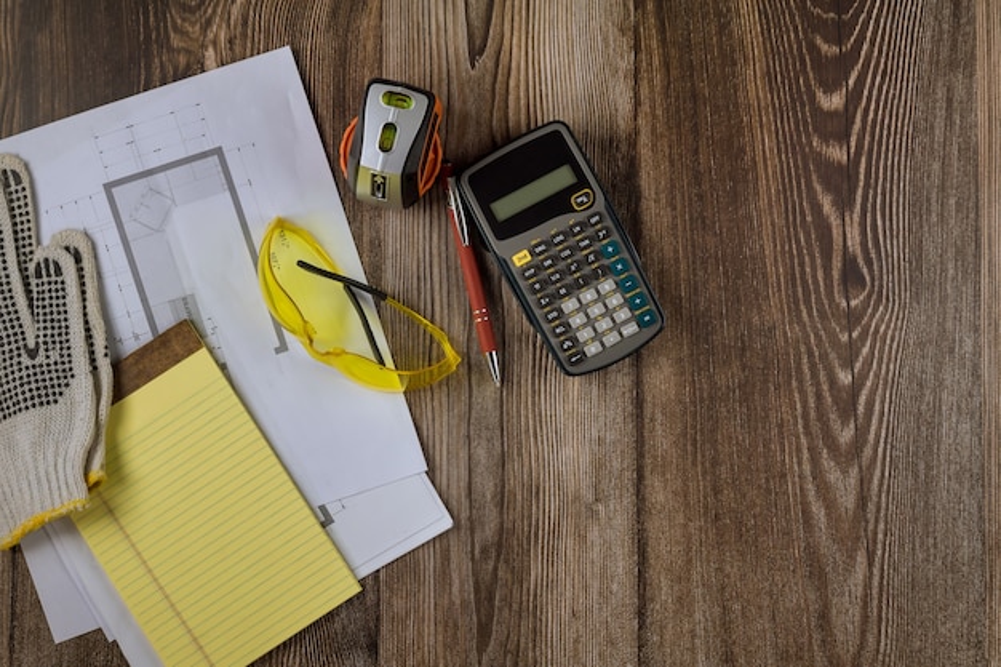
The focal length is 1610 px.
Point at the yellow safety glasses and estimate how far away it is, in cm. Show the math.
Pixel: (336, 312)
Opposite edges: (261, 248), (426, 386)
Apparent size = √((426 − 261)² + (386 − 248)²) = 215 px
Physical size ≈ 13.4 cm
Depth = focal length × physical size / apparent size = 1610 × 13.4 / 215 = 100.3 cm
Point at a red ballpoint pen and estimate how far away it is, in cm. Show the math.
Pixel: (472, 275)
Opposite edges: (445, 165), (498, 386)
Apparent size = √((498 − 445)² + (386 − 165)²) = 227 px
Physical size ≈ 14.0 cm
Depth = focal length × physical size / apparent size = 1610 × 14.0 / 227 = 99.3 cm
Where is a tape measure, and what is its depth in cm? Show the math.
Pixel: (392, 144)
Opposite edges: (381, 205), (403, 83)
Apparent size = √((403 − 381)² + (205 − 83)²) = 124 px
Physical size ≈ 7.3 cm
Depth = focal length × physical size / apparent size = 1610 × 7.3 / 124 = 94.8 cm
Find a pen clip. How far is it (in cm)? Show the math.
Pixel: (456, 210)
Opposite edges: (450, 176), (467, 245)
Apparent size = √((467 − 450)² + (245 − 176)²) = 71 px
Physical size ≈ 4.4 cm
Depth = focal length × physical size / apparent size = 1610 × 4.4 / 71 = 99.8 cm
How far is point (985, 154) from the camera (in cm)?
101.7
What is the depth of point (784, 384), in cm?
100.8
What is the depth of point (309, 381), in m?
1.004
